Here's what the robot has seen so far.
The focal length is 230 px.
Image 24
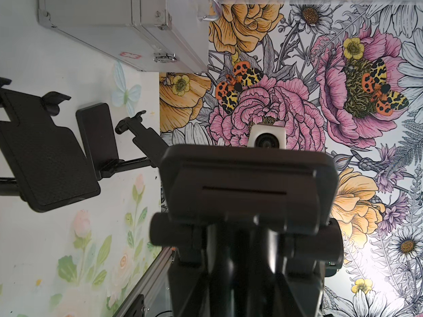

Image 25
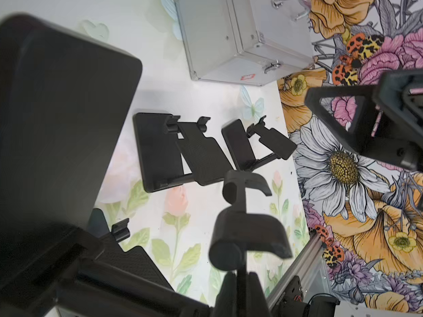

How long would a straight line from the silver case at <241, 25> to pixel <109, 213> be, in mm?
327 millimetres

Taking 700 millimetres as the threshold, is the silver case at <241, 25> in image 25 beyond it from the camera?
no

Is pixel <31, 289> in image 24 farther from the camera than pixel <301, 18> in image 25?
no

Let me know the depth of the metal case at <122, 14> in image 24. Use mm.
292 millimetres

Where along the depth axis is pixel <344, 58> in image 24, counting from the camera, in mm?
620 millimetres

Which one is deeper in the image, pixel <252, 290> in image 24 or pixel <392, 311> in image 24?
pixel <392, 311> in image 24

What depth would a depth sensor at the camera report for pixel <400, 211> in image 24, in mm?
656 millimetres

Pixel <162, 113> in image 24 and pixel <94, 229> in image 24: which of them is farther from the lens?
pixel <162, 113> in image 24

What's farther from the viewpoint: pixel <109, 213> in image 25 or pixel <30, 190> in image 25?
pixel <109, 213> in image 25

